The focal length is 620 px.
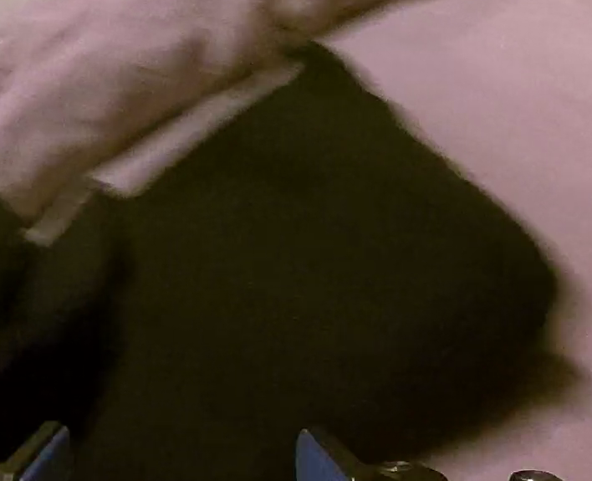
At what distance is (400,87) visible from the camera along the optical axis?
448mm

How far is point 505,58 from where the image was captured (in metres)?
0.41

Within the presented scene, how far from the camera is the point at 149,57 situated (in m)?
0.58

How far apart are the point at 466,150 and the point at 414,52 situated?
17.1 centimetres

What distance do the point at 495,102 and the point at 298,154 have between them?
0.14m

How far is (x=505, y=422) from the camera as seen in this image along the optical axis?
0.672ft

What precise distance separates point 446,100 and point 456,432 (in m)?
0.25

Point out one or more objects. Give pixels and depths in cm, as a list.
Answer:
- rolled lilac blanket (174, 18): 58.8 cm

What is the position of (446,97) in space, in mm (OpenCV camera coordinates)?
(102, -95, 404)

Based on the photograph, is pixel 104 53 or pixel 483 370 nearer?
pixel 483 370

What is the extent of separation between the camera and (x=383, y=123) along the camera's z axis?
32.7 centimetres

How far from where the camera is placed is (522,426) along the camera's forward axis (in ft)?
0.66

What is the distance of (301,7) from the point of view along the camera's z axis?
0.60 meters

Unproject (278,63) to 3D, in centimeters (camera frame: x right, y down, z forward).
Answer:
(-1.3, -17.9, 61.8)

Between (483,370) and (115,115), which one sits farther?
(115,115)

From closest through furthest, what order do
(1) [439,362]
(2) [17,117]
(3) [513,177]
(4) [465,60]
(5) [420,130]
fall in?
1. (1) [439,362]
2. (3) [513,177]
3. (5) [420,130]
4. (4) [465,60]
5. (2) [17,117]

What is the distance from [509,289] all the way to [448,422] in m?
0.05

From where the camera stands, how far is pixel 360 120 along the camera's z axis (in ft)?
1.10
